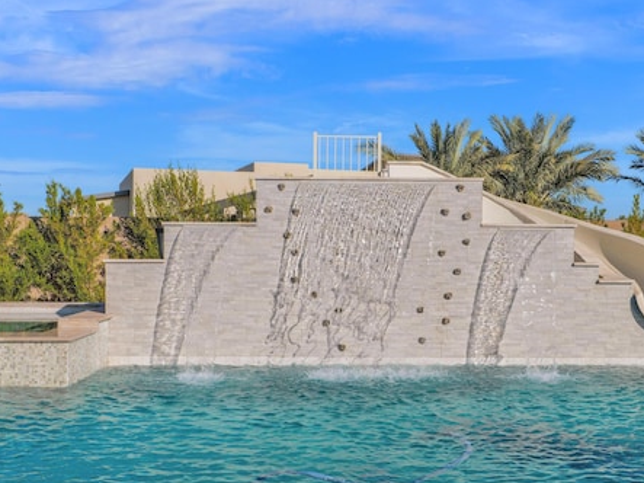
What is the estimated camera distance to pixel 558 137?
88.3ft

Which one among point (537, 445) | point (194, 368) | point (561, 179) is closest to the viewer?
point (537, 445)

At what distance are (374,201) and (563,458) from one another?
7145mm

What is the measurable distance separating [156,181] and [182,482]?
15.3 metres

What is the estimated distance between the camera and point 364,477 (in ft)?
22.9

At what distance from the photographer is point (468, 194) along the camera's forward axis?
1370cm

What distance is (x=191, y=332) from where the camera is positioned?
13817 millimetres

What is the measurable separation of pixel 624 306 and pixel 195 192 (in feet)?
38.2

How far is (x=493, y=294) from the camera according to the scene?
1347 centimetres

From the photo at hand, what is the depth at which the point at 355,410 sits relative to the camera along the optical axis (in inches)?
388

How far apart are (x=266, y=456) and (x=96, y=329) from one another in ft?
20.2

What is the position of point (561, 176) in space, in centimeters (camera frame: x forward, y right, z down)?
(2656, 853, -230)

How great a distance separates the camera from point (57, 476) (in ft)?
23.6

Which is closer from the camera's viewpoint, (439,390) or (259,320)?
(439,390)

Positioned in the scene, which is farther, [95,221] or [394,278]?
[95,221]

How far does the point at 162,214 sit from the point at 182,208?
1.79 feet

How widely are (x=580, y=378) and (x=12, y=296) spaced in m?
12.9

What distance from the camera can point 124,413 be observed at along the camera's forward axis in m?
9.82

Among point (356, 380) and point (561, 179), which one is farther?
point (561, 179)

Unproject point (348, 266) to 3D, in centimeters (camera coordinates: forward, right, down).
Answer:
(1379, 48, 46)

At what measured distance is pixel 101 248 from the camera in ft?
61.6

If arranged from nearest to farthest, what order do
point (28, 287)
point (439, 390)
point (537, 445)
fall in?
point (537, 445) → point (439, 390) → point (28, 287)

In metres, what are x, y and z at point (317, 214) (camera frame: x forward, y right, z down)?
(13.94, -0.08, -0.49)
